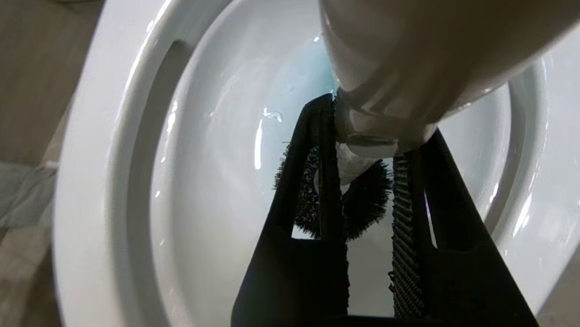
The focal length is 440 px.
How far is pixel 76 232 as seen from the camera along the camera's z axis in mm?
321

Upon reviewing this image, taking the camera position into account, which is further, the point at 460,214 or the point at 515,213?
the point at 515,213

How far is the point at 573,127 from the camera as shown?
0.27 meters

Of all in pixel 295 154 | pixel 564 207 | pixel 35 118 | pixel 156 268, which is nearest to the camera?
pixel 295 154

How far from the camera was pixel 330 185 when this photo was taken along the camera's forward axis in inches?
3.85

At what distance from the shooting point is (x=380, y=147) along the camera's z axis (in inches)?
4.07

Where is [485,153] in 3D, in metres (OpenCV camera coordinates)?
(0.156, -0.007, 0.339)

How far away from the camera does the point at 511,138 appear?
323 millimetres

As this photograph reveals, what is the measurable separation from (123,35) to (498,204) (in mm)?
302

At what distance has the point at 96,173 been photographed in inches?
12.58

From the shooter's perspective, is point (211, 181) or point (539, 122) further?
point (211, 181)

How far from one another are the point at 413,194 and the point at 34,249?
0.85m

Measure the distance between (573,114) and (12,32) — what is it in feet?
2.26

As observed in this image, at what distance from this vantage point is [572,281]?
64.7 centimetres

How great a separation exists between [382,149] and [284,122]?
32.6 cm

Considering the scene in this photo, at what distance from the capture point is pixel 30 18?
2.094 feet

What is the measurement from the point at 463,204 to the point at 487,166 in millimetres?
274

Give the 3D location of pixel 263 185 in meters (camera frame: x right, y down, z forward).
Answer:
(-0.025, 0.021, 0.432)

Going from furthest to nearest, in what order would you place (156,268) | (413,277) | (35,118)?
(35,118) → (156,268) → (413,277)

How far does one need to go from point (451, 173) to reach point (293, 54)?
34.0 centimetres

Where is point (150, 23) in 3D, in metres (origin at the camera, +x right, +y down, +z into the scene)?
(-0.099, -0.100, 0.313)

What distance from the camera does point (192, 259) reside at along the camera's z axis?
0.39 meters

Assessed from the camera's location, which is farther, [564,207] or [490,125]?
[490,125]
